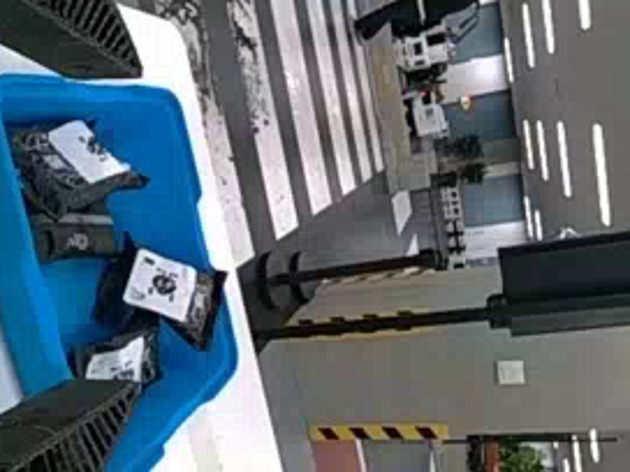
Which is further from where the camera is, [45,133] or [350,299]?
[350,299]

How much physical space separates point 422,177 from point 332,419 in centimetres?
529.2

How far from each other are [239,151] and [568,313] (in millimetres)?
1703

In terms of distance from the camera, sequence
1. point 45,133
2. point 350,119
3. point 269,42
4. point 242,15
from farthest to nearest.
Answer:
point 350,119, point 269,42, point 242,15, point 45,133

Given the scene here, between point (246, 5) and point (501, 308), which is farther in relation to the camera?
point (246, 5)

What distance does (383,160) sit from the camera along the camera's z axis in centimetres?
670.9

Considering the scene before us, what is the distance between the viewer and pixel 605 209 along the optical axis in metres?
6.053

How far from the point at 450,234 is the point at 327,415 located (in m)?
9.817

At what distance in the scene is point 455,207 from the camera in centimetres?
1219.9

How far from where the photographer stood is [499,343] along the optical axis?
2.521 m

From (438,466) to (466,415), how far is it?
219.41 inches

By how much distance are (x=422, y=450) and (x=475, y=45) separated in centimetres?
887.3

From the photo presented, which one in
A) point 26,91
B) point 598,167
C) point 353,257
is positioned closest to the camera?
point 26,91

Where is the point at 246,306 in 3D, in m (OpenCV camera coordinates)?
(-0.332, 0.345, 2.469)

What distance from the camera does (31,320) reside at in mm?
369

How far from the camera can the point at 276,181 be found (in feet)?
9.929

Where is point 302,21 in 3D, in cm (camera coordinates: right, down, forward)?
(-9.9, -169.5, 392.8)

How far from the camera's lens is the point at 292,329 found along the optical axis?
196.5 centimetres

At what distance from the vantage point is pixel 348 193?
4.697m

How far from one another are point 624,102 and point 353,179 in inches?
114.16

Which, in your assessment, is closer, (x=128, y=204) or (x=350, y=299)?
(x=128, y=204)

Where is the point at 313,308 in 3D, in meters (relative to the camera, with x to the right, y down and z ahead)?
(-0.005, 0.438, 3.027)

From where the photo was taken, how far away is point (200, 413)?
630 mm
